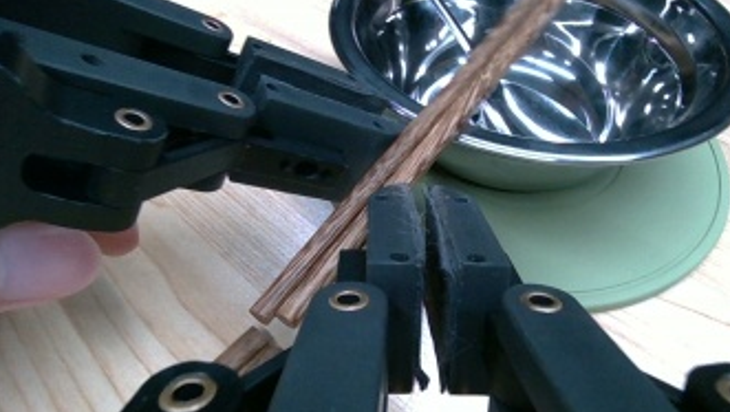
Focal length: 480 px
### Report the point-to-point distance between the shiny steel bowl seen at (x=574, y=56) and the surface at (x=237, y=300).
16.2cm.

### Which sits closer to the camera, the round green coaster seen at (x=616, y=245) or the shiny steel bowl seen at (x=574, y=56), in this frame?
The round green coaster.

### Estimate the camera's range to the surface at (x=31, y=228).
8.3cm.

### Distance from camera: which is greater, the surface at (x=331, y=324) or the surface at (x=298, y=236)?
The surface at (x=298, y=236).

